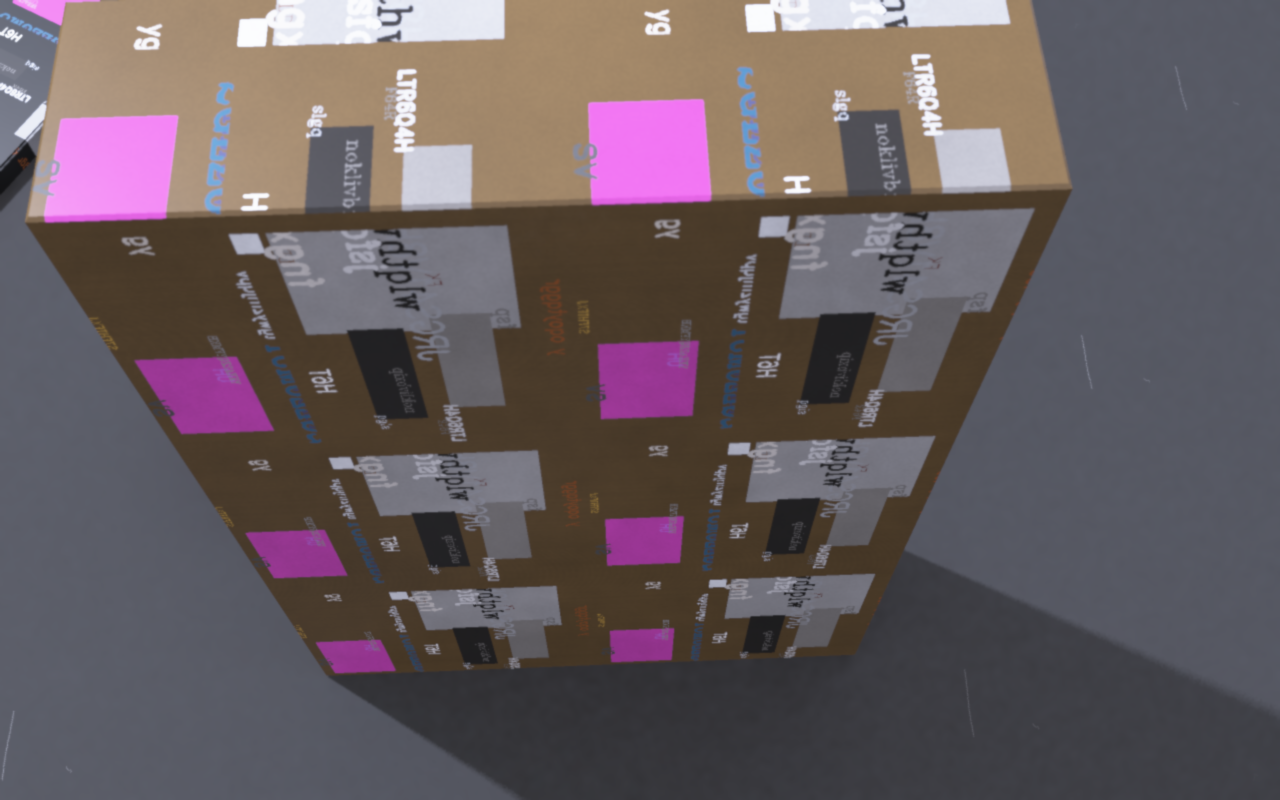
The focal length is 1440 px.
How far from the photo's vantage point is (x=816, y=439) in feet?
1.208

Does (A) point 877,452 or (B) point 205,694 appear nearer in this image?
(A) point 877,452

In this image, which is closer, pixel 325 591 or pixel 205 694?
pixel 325 591

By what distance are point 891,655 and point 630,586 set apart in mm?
130

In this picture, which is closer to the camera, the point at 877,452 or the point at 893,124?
the point at 893,124

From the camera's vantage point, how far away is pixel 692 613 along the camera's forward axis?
19.20 inches

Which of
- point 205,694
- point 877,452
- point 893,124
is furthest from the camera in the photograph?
point 205,694

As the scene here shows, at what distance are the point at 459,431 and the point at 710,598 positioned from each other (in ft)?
0.489

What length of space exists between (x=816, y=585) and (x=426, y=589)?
126 mm

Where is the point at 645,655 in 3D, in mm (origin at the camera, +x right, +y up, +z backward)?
(2, -94, -528)

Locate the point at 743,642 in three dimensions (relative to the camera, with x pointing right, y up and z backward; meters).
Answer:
(0.037, -0.087, -0.519)

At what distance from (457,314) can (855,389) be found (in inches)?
3.92

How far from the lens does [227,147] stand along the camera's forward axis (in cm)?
27.5

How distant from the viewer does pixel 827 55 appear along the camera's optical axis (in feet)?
0.940

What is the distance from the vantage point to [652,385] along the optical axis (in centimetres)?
33.8

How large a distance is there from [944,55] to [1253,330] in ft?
1.232

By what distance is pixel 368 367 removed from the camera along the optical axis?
32.4cm

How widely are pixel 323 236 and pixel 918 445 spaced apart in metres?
0.171

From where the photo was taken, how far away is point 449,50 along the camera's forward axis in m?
0.287

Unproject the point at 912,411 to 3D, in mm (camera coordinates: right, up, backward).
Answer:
(67, -3, -356)

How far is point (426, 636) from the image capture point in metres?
0.498

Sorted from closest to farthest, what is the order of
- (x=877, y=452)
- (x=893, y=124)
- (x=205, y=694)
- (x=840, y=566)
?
1. (x=893, y=124)
2. (x=877, y=452)
3. (x=840, y=566)
4. (x=205, y=694)

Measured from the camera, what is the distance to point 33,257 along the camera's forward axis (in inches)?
24.30
